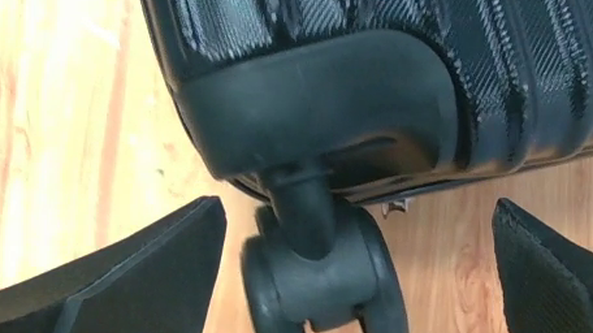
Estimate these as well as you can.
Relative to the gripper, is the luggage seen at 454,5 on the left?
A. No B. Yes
A. No
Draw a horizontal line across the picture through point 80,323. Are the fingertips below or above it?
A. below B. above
B. above
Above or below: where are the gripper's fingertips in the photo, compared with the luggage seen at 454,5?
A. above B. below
B. below
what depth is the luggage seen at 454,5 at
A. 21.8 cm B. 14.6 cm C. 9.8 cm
B. 14.6 cm
